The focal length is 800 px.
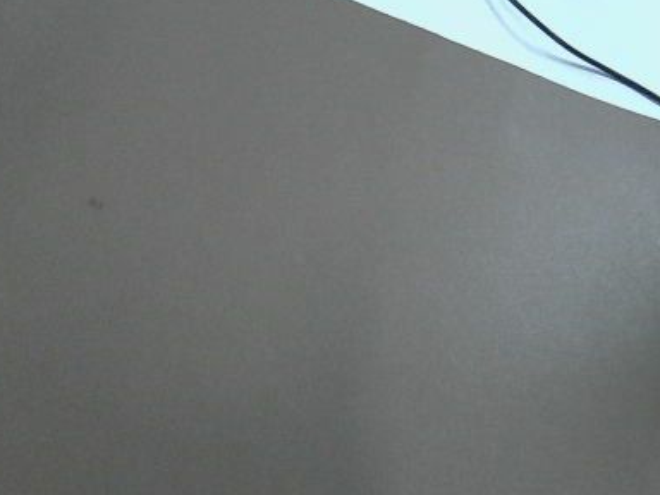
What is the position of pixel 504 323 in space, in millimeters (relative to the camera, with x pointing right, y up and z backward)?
(56, -25, -254)

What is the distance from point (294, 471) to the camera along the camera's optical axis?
0.717 feet

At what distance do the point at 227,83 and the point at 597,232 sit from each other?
13.9cm

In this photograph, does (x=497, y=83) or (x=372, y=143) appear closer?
(x=372, y=143)

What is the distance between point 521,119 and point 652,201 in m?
0.06

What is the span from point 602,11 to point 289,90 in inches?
11.80

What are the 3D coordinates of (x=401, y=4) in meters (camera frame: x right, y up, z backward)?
(0.041, 0.138, -0.463)

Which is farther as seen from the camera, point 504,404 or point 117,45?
point 117,45

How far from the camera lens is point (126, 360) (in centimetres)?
22.4

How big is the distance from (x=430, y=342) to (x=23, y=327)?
115mm

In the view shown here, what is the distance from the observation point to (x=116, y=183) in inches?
9.84

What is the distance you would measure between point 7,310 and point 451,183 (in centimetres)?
14.4

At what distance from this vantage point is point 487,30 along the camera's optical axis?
1.529ft

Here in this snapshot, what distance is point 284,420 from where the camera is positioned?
22.5 cm

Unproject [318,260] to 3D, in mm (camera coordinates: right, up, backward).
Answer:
(-3, -4, -252)

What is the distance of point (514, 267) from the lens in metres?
0.27

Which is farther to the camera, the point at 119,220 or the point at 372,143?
the point at 372,143

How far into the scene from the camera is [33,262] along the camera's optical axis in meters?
0.23

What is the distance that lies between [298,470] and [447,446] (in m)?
0.04

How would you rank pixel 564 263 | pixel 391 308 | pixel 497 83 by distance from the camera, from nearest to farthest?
1. pixel 391 308
2. pixel 564 263
3. pixel 497 83

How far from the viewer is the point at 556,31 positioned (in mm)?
479

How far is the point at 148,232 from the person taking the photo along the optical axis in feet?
0.80

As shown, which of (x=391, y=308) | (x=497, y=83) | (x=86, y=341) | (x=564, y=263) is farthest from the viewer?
(x=497, y=83)
